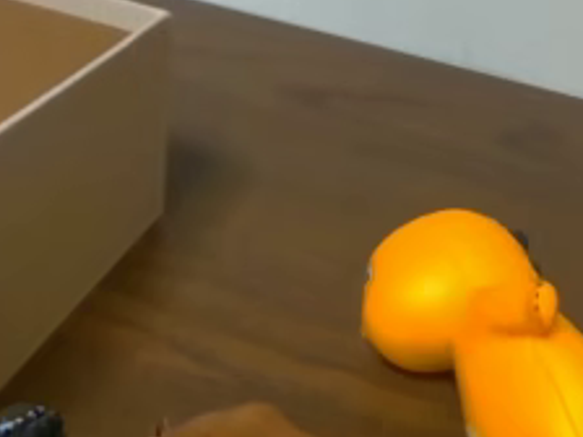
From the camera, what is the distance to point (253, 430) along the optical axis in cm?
22.8

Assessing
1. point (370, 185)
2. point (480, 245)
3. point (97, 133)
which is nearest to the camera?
point (480, 245)

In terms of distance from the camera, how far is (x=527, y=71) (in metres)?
0.60

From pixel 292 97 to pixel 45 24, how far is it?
0.641 feet

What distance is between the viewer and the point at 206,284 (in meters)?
0.38

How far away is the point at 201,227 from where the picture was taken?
1.372 ft

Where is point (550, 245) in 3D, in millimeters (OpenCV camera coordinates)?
(137, 15, 434)

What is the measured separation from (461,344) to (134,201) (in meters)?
0.16

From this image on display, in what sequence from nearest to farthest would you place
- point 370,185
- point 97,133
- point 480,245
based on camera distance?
point 480,245 < point 97,133 < point 370,185

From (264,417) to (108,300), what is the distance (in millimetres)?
150

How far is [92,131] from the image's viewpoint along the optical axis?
0.33 m

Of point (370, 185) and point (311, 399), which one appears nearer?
point (311, 399)

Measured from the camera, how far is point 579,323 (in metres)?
0.38

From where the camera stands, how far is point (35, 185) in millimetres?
308

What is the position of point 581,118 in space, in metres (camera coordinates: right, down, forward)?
(0.203, -0.070, 0.565)

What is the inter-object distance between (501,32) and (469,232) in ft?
1.03

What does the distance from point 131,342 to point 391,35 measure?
0.35m

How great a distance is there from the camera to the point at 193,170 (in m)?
0.46

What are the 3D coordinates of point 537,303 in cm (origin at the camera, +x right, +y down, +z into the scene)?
(8.5, 2.9, 28.3)

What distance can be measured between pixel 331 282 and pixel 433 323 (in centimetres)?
9.0

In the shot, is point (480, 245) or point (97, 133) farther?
point (97, 133)

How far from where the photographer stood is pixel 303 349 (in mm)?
354
